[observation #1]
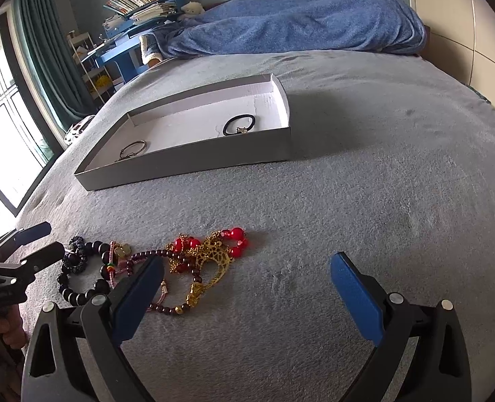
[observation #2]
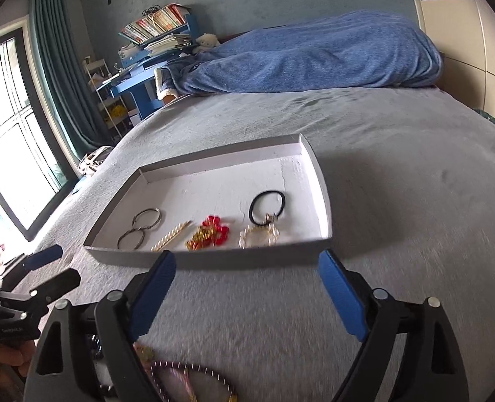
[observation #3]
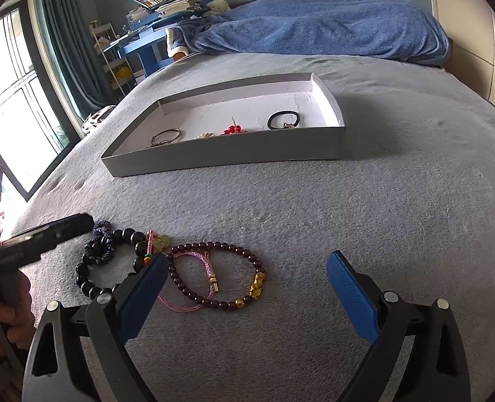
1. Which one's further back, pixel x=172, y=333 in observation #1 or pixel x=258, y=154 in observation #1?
The more distant is pixel x=258, y=154 in observation #1.
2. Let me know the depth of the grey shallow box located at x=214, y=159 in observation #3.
21.0 centimeters.
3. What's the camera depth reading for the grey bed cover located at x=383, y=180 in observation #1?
Depth: 16.3 centimeters.
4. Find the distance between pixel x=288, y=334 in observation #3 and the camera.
Its depth is about 9.9 centimeters.
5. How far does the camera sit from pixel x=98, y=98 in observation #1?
Roughly 154.5 centimeters from the viewpoint.
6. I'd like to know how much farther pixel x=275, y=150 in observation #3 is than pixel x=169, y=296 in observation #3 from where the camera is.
Something like 6.6 centimeters.
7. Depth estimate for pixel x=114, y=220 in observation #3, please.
Somewhere near 19.4 centimeters.
